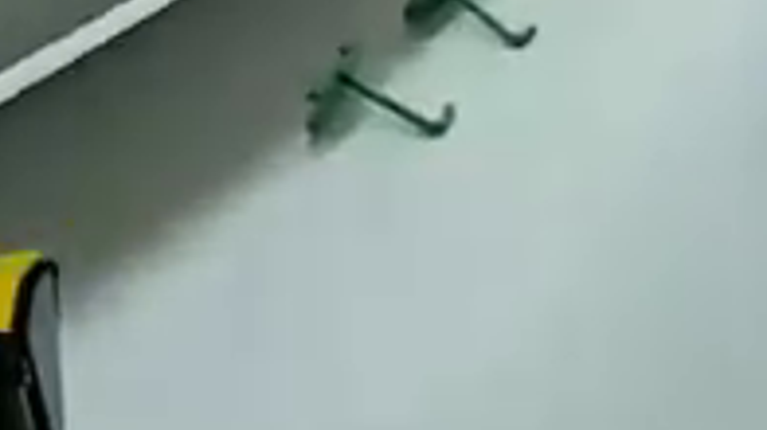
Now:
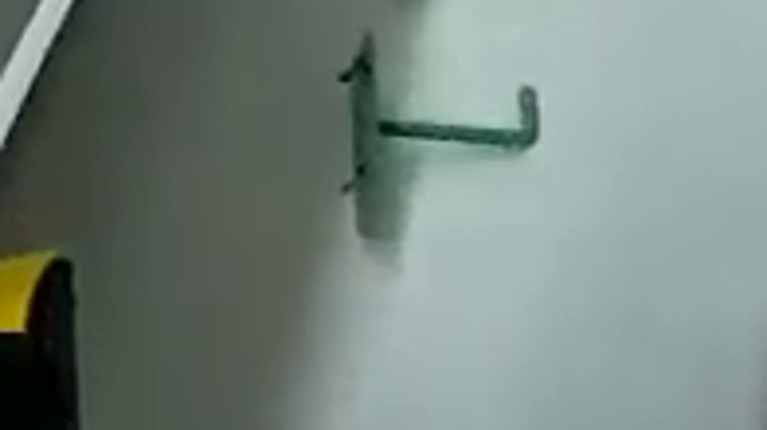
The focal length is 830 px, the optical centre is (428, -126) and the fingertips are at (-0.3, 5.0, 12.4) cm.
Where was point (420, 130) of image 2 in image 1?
[375, 97]
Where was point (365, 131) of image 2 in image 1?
[340, 82]
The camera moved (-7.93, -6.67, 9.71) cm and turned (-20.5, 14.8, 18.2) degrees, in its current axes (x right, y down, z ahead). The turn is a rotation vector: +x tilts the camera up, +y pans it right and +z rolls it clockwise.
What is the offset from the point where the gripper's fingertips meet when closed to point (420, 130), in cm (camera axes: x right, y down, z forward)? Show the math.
Match in image 1: (375, 97)
Lens distortion: small
Corrected for the turn = (375, 97) rotated by (20.5, -14.8, -18.2) degrees = (185, -159)
Parallax in y = -159 - 130 = -289 px
Pixels from centre = -159 - (-126) = -33 px
Depth = (focal length × move down - pixels from centre × move ahead) / parallax = (830 × (-6.67) - (-33) × 9.71) / (-289) = (-5536.1 - (-320.43)) / (-289) = -5215.67 / (-289) = 18.0 cm
Right of the camera ≈ -0.2 cm
Down from the camera ≈ 5.8 cm
From the fingertips = (right, down, depth) - fingertips = (-0.2, 5.8, 18.0) - (-0.3, 5.0, 12.4) = (0.1, 0.8, 5.6) cm
Is that point where the fingertips would close? no
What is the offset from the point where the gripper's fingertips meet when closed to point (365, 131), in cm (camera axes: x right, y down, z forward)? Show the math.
Match in image 1: (340, 82)
Lens distortion: small
Corrected for the turn = (340, 82) rotated by (20.5, -14.8, -18.2) degrees = (145, -161)
Parallax in y = -161 - 131 = -292 px
Pixels from centre = -161 - (-126) = -35 px
Depth = (focal length × move down - pixels from centre × move ahead) / parallax = (830 × (-6.67) - (-35) × 9.71) / (-292) = (-5536.1 - (-339.85)) / (-292) = -5196.25 / (-292) = 17.8 cm
Right of the camera ≈ -1.4 cm
Down from the camera ≈ 5.7 cm
From the fingertips = (right, down, depth) - fingertips = (-1.4, 5.7, 17.8) - (-0.3, 5.0, 12.4) = (-1.1, 0.7, 5.4) cm
Is that point where the fingertips would close? no
